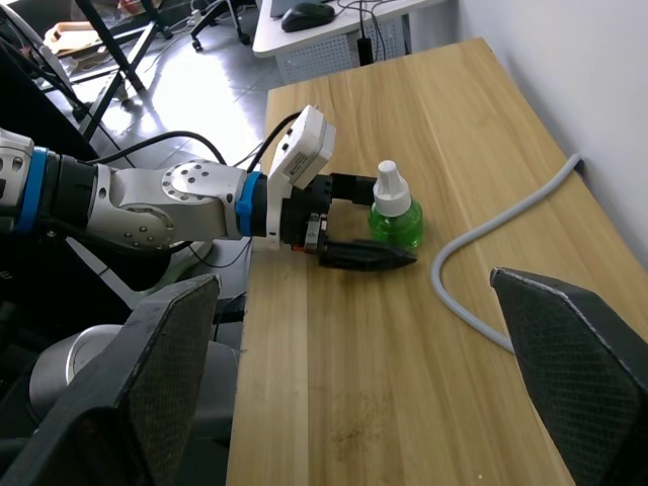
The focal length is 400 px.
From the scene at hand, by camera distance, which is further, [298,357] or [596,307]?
[298,357]

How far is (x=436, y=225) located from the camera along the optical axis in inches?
14.87

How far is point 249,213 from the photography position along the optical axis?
0.343m

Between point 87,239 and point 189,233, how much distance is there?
3.07 inches

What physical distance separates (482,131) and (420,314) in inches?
9.52

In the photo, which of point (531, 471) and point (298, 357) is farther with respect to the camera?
point (298, 357)

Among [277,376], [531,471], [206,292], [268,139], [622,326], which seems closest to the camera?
[622,326]

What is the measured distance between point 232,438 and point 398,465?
12.9cm

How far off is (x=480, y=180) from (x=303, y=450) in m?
0.296

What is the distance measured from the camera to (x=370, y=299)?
34.8 centimetres

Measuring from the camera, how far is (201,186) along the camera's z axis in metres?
0.333

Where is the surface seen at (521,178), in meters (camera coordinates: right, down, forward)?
(0.195, -0.062, 0.387)

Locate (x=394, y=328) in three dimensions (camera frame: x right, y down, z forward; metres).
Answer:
(0.058, 0.072, 0.326)

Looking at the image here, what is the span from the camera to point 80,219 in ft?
0.994

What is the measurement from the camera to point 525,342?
3.48 inches

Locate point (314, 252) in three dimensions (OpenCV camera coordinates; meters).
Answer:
(-0.008, 0.010, 0.346)

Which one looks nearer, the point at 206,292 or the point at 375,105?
the point at 206,292

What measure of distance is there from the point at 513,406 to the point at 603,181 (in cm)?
26.4

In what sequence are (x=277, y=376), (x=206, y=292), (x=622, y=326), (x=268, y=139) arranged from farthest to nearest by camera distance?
1. (x=268, y=139)
2. (x=277, y=376)
3. (x=206, y=292)
4. (x=622, y=326)

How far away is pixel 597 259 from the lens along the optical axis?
0.316m

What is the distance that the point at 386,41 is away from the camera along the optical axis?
884 mm

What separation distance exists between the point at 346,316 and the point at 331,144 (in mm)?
146

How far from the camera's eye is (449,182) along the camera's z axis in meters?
0.409
